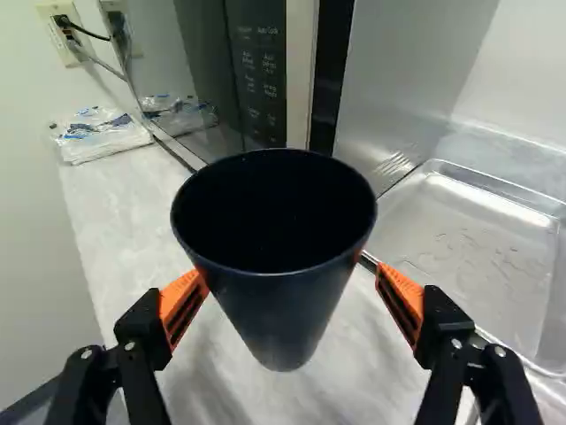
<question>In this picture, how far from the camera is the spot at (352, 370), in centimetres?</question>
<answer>Around 18.1 cm.</answer>
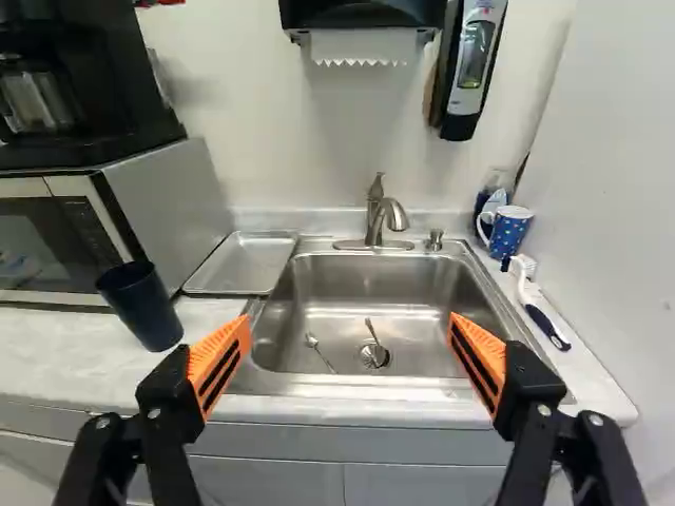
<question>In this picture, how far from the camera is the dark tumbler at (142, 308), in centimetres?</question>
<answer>Around 41.1 cm.</answer>
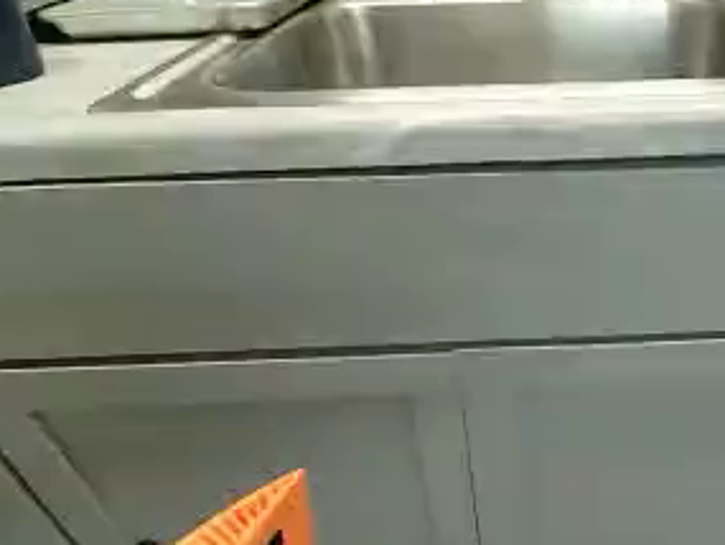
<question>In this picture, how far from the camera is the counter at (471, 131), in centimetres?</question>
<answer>Around 41.8 cm.</answer>
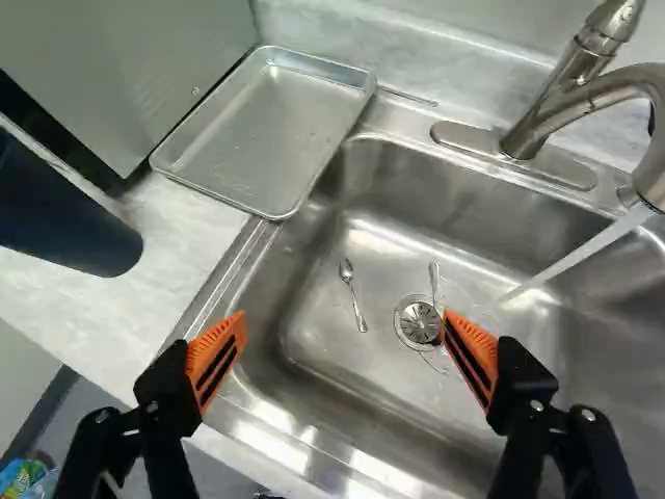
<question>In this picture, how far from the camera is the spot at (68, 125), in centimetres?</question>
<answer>Around 24.3 cm.</answer>
